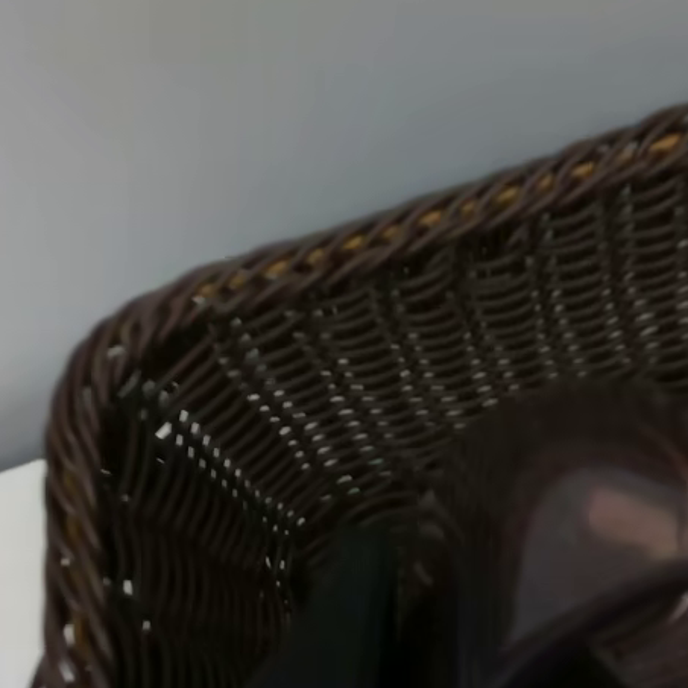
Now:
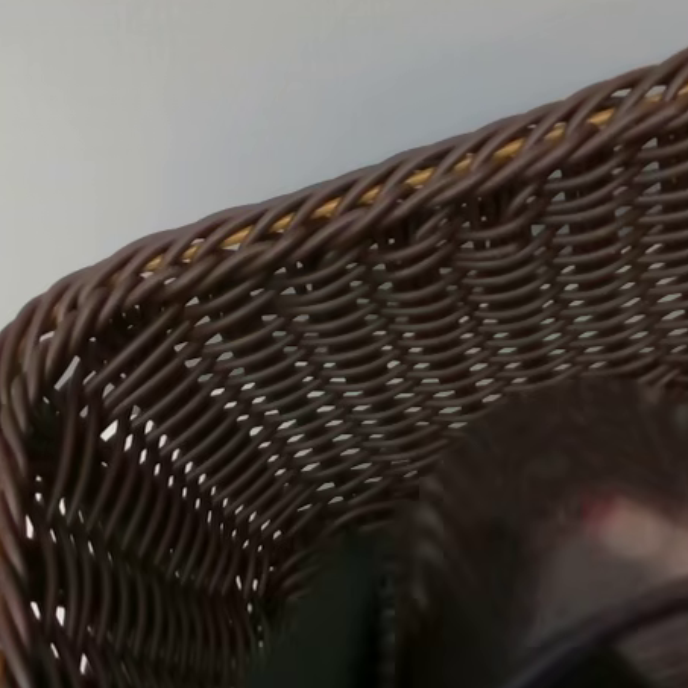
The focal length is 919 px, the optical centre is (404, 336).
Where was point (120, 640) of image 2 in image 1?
[175, 608]
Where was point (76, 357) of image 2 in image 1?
[138, 370]
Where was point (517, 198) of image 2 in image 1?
[513, 235]
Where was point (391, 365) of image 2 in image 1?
[403, 374]
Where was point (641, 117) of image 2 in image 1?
[617, 170]
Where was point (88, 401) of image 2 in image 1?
[147, 406]
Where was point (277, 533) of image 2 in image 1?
[301, 520]
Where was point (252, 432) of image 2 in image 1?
[282, 431]
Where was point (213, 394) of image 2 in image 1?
[249, 399]
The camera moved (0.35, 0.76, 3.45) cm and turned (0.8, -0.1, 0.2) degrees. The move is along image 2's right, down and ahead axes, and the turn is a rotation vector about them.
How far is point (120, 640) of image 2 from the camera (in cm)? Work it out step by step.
Same point in image 1: (175, 608)
Lens distortion: small
With the camera's turn undone = (175, 608) rotated by (-0.8, 0.1, -0.2) degrees = (177, 623)
Parallax in x = 177 - 120 = 57 px
Pixels from centre = 177 - 404 = -227 px
Depth = (focal length * move right - pixels from centre * move ahead) / parallax = (919 * 0.35 - (-227) * 3.45) / 57 = (321.65 - (-783.15)) / 57 = 1104.8 / 57 = 19.4 cm
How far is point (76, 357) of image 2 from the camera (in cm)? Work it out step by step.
Same point in image 1: (138, 370)
Lens distortion: small
With the camera's turn undone = (138, 370) rotated by (-0.8, 0.1, -0.2) degrees = (140, 384)
Parallax in x = 140 - 76 = 64 px
Pixels from centre = 140 - 404 = -264 px
Depth = (focal length * move right - pixels from centre * move ahead) / parallax = (919 * 0.35 - (-264) * 3.45) / 64 = (321.65 - (-910.8)) / 64 = 1232.45 / 64 = 19.3 cm
